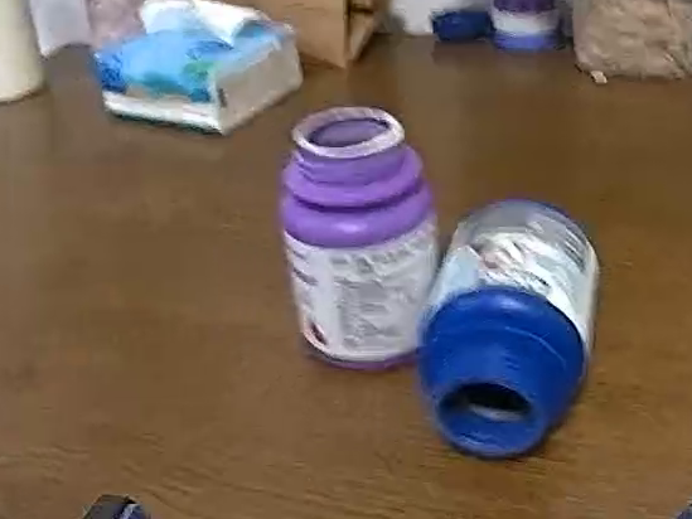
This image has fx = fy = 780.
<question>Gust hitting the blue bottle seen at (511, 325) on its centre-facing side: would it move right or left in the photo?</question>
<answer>right</answer>
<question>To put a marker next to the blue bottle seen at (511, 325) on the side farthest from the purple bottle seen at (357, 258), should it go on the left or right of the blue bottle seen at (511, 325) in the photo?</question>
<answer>right</answer>
